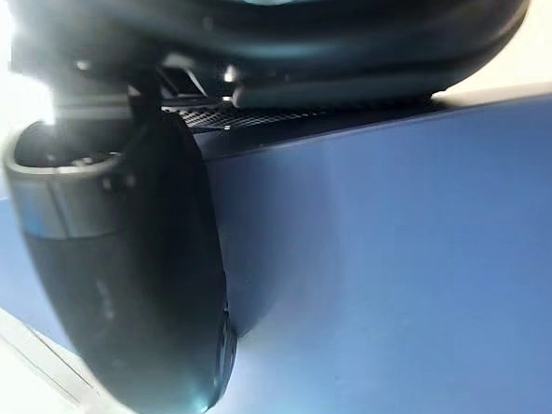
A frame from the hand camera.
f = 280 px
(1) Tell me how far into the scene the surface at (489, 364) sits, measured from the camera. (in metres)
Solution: about 0.093 m
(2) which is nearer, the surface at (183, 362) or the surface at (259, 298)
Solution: the surface at (183, 362)
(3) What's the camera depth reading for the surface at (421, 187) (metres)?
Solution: about 0.073 m
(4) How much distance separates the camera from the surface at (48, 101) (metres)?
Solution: about 0.049 m
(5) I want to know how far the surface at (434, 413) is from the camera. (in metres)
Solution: about 0.106 m
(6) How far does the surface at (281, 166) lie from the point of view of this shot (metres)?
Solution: about 0.075 m
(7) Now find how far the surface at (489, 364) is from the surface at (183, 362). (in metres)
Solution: about 0.101 m
